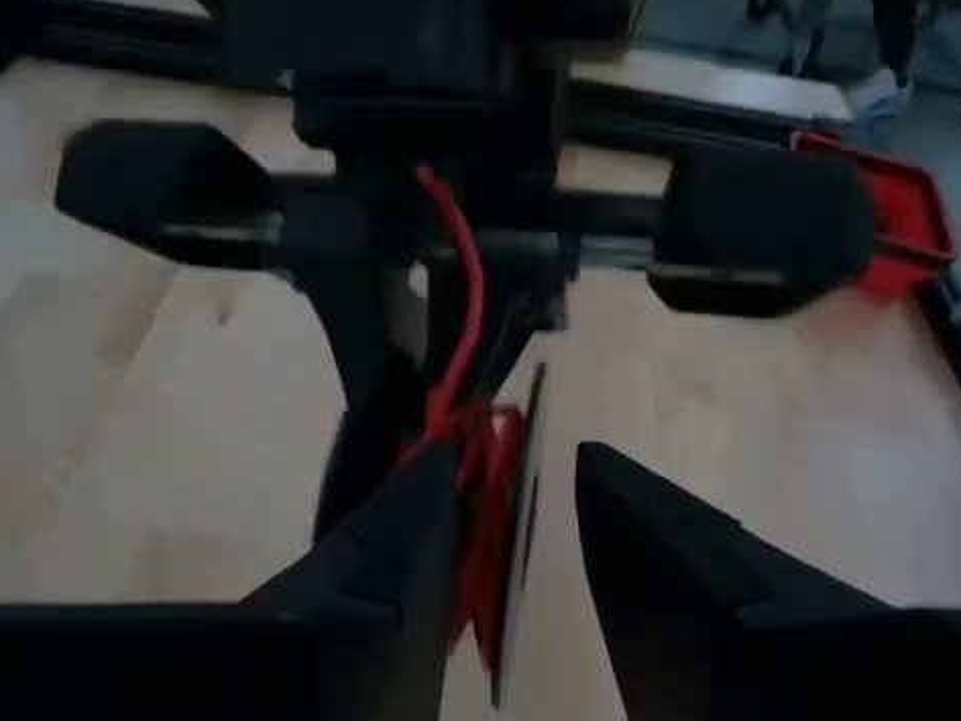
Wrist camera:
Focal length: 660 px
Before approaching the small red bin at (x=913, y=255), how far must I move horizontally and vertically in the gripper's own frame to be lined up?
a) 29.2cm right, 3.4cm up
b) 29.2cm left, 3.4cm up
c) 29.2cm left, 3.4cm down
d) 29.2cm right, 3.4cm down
d

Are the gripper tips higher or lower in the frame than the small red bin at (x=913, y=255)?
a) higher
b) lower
b

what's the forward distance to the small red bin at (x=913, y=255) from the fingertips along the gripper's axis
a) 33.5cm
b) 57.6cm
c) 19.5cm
a

